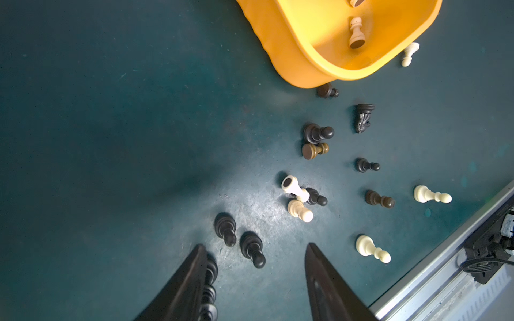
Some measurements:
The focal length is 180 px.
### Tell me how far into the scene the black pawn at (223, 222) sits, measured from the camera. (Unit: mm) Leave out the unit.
159

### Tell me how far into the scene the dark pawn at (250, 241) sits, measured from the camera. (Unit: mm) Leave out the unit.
166

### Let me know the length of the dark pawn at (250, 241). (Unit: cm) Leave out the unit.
3.1

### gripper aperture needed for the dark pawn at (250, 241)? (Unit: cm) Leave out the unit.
1.9

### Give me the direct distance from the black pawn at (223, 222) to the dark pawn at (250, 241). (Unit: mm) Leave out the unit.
31

